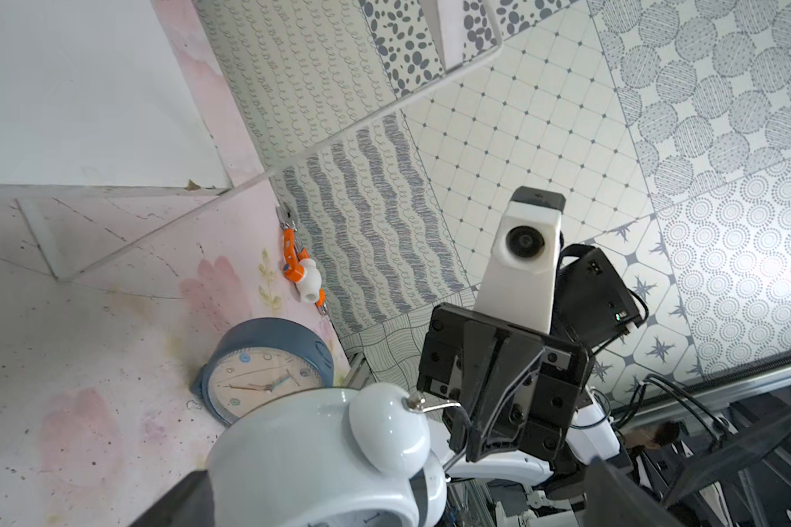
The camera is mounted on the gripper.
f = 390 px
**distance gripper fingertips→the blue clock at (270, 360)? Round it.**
approx. 30 centimeters

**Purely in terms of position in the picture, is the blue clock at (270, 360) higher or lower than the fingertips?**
higher

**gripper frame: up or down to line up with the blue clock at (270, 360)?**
down

